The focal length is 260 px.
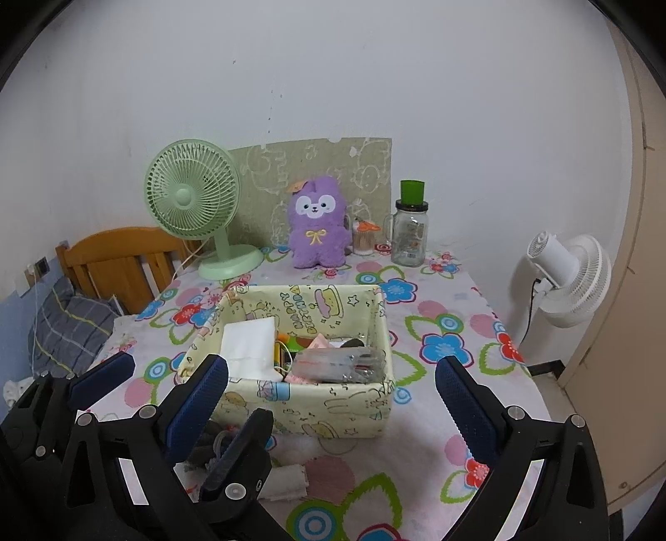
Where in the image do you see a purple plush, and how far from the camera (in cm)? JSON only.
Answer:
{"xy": [319, 225], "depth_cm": 54.5}

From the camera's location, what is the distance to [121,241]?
67.8cm

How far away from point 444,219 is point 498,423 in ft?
2.189

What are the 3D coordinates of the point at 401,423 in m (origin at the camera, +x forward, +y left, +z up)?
(0.246, -0.078, -0.152)

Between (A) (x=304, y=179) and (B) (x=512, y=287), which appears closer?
(A) (x=304, y=179)

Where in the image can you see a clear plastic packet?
[341, 362]

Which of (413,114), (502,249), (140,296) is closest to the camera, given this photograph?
(413,114)

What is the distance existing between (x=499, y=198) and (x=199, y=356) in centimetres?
77.5

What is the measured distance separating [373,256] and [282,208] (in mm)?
272

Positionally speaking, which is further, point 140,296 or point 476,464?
point 140,296

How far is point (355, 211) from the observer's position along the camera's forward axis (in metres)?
0.645

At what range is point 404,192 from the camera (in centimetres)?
49.0

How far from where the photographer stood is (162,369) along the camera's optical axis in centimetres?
31.9

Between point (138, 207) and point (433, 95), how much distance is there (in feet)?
3.059

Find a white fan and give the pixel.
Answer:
(562, 275)

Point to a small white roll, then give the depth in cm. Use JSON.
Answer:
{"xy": [287, 479], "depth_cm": 18.4}

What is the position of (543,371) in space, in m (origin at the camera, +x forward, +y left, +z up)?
(0.962, -1.136, -0.461)

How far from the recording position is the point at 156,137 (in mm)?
534

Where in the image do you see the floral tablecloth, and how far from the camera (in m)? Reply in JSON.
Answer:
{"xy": [441, 346], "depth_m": 0.342}

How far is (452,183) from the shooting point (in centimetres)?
58.3

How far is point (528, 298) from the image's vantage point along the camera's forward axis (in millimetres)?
735

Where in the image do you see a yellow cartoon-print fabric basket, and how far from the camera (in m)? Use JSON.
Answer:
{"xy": [308, 412], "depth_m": 0.203}

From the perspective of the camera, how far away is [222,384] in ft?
0.332
